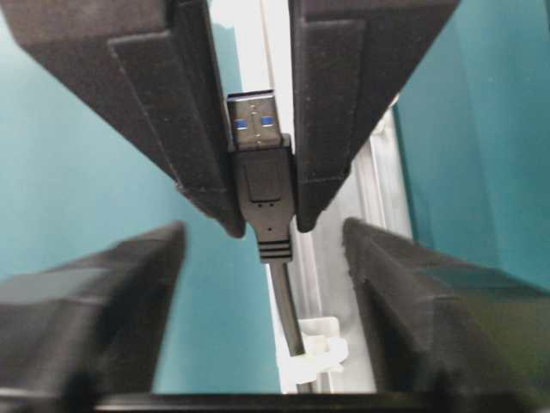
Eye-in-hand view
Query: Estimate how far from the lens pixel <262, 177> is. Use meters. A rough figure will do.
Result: Roughly 0.14 meters from the viewpoint.
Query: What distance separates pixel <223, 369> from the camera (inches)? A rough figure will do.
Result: About 10 inches from the camera.
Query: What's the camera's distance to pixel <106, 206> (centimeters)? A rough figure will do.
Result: Approximately 25 centimeters.
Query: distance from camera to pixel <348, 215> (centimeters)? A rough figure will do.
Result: Depth: 23 centimeters.
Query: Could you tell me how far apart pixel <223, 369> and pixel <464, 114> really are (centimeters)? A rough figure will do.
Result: roughly 16 centimeters
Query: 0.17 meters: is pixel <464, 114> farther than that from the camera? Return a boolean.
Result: true
